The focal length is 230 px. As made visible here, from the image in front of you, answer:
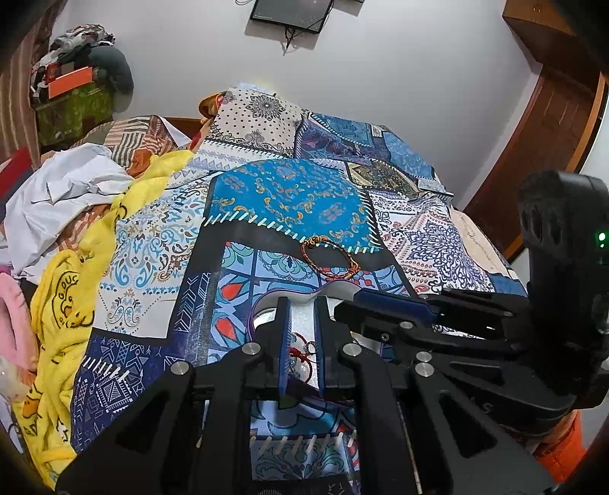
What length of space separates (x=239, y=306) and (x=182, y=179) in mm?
269

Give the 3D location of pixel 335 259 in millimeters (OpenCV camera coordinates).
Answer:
(33, 14, 254)

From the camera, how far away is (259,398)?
0.067 meters

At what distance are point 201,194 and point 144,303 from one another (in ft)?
0.442

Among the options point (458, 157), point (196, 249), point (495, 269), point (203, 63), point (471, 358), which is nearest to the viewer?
point (471, 358)

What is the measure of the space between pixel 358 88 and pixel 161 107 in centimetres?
128.1

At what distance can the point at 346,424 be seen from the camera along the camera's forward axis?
0.130 metres

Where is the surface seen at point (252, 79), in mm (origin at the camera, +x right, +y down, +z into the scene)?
(-316, -995, 1113)

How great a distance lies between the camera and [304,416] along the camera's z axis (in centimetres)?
12.9

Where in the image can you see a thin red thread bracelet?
(301, 352)

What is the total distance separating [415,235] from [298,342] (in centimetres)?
23.3

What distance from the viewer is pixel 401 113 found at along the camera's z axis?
1.354m

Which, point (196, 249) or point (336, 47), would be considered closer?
point (196, 249)

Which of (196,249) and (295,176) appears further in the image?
(295,176)

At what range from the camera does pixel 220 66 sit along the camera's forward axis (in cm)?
101.5

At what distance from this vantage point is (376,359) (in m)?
0.072

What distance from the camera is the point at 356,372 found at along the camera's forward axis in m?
0.068

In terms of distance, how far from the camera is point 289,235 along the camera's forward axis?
24.9 centimetres
